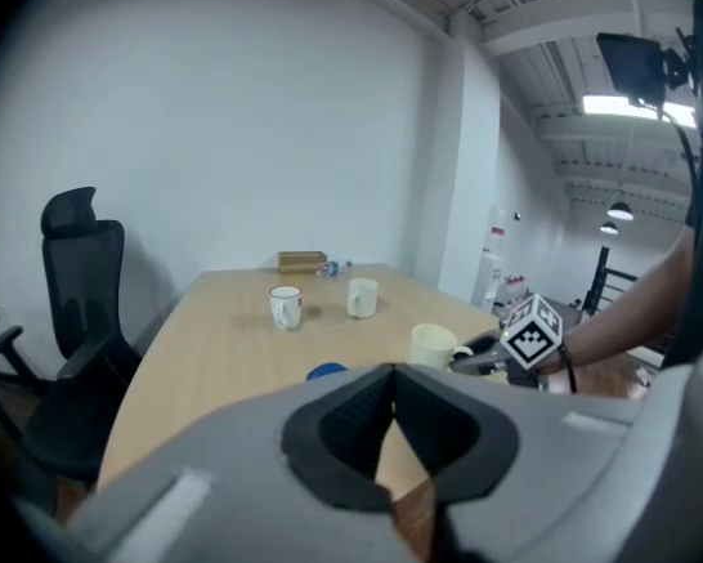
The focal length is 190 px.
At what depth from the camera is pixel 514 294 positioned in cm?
202.0

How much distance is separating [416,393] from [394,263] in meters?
1.227

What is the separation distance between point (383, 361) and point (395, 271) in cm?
73.5

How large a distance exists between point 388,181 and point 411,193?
196 millimetres

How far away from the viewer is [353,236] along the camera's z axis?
1092mm

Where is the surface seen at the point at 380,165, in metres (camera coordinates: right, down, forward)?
(0.152, -0.673, 1.001)

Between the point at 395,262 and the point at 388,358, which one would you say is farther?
the point at 395,262

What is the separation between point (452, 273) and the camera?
121.9cm

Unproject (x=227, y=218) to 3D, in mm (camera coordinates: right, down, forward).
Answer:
(-582, -281, 815)

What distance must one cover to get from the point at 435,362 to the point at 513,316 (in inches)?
6.19

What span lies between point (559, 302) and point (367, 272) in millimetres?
5144

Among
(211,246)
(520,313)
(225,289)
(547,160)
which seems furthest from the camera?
(547,160)

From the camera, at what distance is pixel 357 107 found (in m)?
0.827

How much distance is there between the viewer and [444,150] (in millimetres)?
994

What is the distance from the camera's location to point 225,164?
2.380 ft

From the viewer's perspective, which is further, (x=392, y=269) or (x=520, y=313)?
(x=392, y=269)

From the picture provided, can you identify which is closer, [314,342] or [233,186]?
[314,342]

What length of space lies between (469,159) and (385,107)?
2.030 ft

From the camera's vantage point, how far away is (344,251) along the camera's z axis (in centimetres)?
110.3

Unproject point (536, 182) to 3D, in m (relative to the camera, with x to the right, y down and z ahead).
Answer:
(2.729, -1.492, 1.894)

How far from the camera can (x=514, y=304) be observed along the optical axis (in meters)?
2.045

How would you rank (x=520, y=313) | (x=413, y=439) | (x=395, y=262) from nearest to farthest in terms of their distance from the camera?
(x=413, y=439) → (x=520, y=313) → (x=395, y=262)

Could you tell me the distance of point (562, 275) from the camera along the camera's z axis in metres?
3.063
